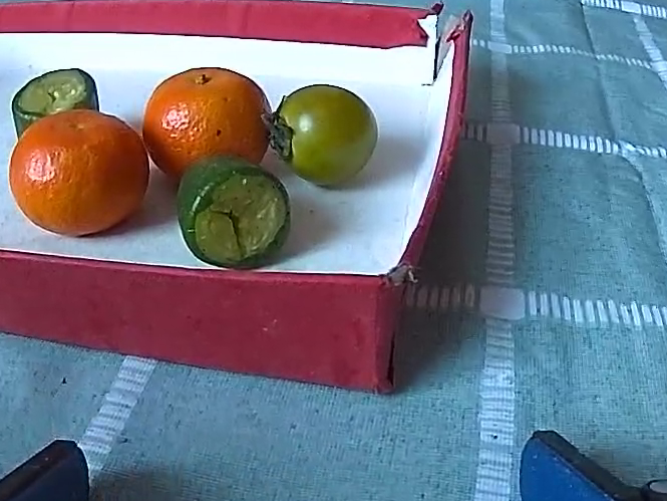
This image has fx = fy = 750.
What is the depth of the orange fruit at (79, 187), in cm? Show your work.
Actual span ~ 3.9 cm
Endpoints: (79, 109), (79, 235)
Apparent span = 235 - 109 = 126 px
Depth = focal length * actual span / apparent span = 750 * 3.9 / 126 = 23.2 cm
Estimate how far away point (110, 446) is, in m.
0.165
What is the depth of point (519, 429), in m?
0.165
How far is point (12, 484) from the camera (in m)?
0.105
